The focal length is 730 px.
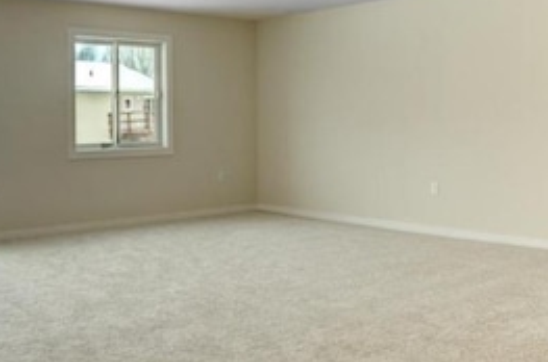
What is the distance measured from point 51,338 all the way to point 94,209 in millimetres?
3736

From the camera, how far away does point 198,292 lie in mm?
4642

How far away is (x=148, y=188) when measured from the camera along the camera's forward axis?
25.2 feet

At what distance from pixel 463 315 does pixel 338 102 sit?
12.8 ft

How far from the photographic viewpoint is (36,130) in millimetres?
6673

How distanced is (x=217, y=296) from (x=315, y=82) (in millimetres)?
4033

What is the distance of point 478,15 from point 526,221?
1.82 metres

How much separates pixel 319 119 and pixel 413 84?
1.18 meters

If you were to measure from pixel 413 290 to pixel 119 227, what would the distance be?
10.8 ft

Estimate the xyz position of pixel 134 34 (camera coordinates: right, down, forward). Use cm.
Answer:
(-146, -154, 746)

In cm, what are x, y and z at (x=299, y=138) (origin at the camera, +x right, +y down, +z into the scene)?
(25, -49, 832)

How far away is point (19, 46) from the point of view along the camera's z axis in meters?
6.49

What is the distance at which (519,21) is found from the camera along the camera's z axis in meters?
6.52

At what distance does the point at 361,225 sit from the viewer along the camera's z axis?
763 centimetres

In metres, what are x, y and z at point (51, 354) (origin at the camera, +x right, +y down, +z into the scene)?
(-1.04, 0.81, 3.34)

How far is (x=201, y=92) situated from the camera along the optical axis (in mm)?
8170

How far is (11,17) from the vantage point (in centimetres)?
641

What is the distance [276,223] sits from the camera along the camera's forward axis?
761 cm
